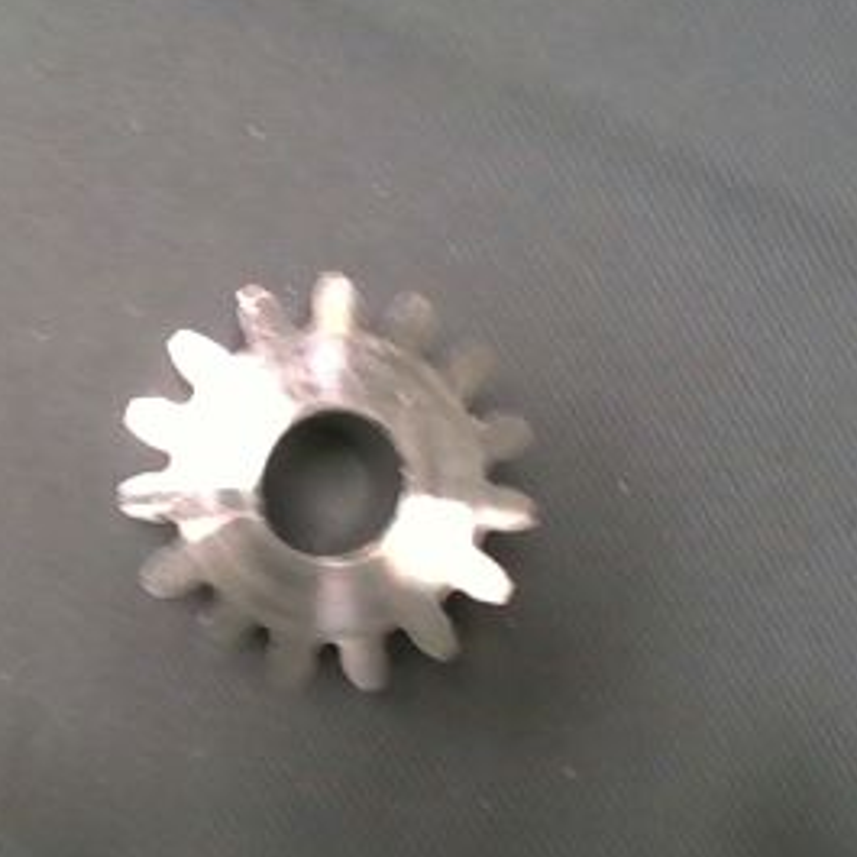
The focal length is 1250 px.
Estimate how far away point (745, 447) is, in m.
0.158
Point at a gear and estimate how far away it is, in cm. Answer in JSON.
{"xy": [337, 370], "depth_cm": 13.3}
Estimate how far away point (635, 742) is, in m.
0.159
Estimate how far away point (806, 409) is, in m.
0.159
